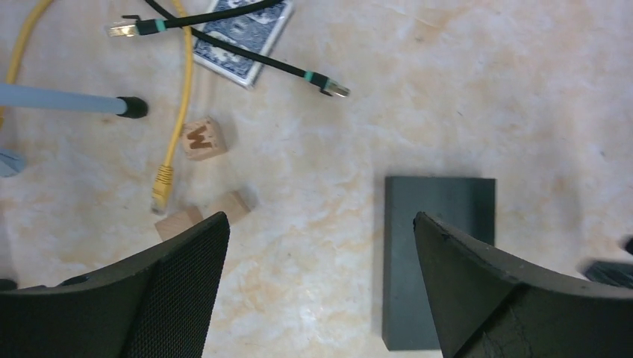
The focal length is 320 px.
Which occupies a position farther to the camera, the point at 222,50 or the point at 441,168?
the point at 441,168

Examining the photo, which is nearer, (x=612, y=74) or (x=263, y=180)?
(x=263, y=180)

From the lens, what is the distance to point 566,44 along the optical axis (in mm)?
328

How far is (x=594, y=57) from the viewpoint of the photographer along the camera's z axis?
330mm

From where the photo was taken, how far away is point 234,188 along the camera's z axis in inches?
12.06

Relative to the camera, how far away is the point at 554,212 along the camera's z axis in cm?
32.6

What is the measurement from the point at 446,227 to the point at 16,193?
37.1cm

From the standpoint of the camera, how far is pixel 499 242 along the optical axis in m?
0.322

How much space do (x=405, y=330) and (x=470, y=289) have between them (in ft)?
0.739

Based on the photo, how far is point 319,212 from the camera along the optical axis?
0.311 m

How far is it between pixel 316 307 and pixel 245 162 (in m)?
0.155

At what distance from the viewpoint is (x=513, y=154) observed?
0.324m

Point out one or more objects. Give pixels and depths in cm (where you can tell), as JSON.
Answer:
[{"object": "yellow cable", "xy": [186, 89]}, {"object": "dark patterned playing card", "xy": [242, 38], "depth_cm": 29.0}, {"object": "switch", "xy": [406, 268], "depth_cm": 29.0}, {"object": "table", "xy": [321, 224], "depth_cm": 31.1}]

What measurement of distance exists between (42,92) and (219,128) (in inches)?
5.12

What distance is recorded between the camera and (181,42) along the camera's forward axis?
30.5cm

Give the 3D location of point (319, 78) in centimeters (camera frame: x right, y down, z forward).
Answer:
(-0.2, -9.0, 28.7)

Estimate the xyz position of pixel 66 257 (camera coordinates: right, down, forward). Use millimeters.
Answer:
(-237, 73, 296)

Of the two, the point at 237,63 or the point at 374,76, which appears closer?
the point at 237,63
